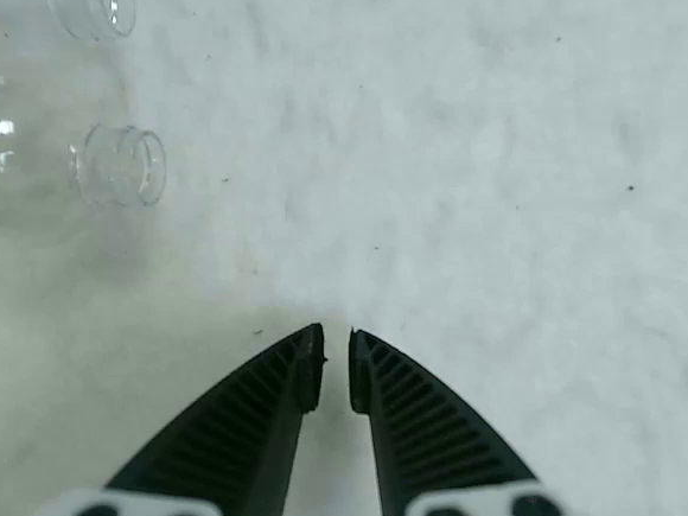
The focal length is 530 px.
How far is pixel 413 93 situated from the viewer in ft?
0.50

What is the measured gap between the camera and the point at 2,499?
0.491ft

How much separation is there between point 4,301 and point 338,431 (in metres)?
0.10

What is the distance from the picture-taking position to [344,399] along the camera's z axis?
147 millimetres

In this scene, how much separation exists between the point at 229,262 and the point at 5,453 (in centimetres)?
8.2

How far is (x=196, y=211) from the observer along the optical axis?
0.15 meters

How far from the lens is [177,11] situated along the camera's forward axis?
0.525 feet

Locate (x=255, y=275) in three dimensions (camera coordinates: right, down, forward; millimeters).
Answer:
(-25, 5, 152)

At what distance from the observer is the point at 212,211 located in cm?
15.4

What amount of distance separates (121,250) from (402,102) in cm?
9.1

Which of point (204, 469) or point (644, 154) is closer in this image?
point (204, 469)

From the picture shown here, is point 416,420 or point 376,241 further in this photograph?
point 376,241

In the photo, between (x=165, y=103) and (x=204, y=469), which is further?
(x=165, y=103)

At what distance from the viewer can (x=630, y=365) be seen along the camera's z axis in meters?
0.14

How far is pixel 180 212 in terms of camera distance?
0.507 feet

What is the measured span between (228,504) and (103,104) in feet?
0.40

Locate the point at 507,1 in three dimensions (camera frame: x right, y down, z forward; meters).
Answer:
(0.047, -0.073, 0.154)

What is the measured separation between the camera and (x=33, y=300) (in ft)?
0.51

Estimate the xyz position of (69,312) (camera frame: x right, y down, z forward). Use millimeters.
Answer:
(-78, 16, 154)

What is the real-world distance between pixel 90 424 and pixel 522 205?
135 mm

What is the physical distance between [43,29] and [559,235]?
0.515ft
